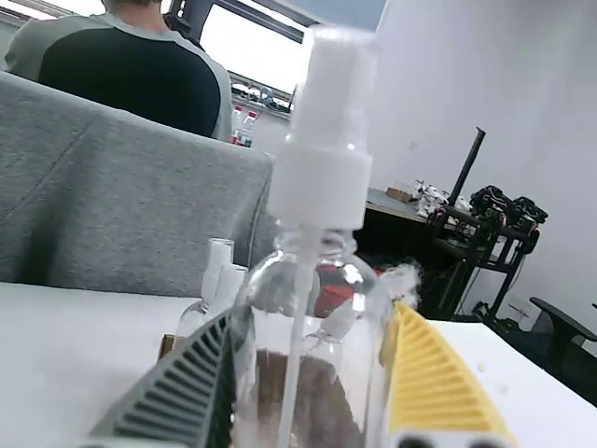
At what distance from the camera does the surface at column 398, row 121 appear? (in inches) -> 81.1 in.
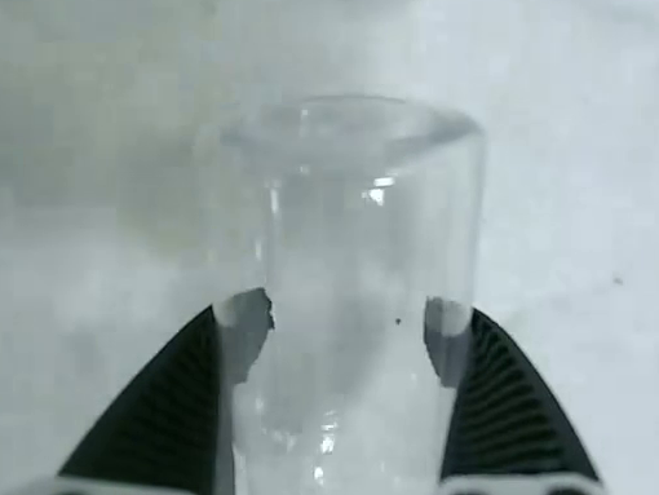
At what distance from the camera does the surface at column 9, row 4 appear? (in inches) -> 4.8 in.
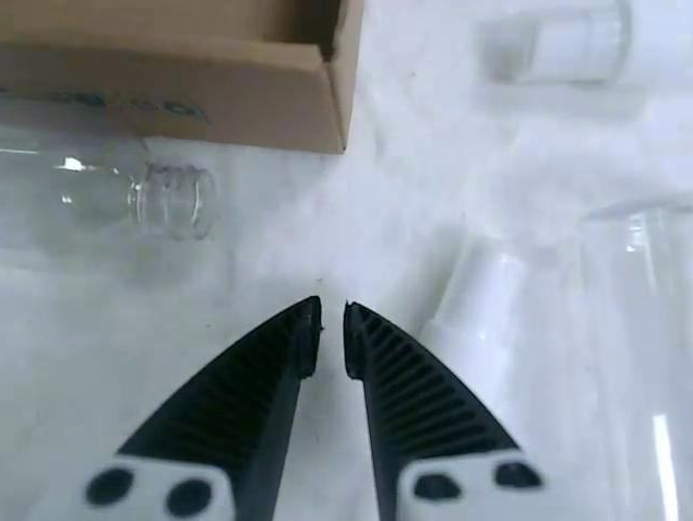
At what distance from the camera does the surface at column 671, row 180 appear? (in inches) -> 5.7 in.
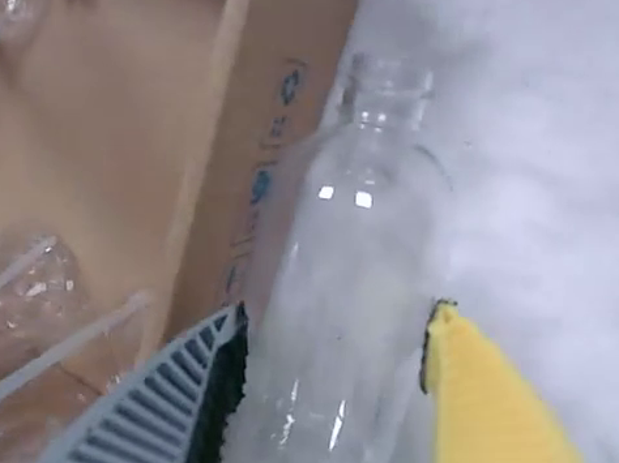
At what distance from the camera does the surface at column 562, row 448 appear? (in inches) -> 3.5 in.
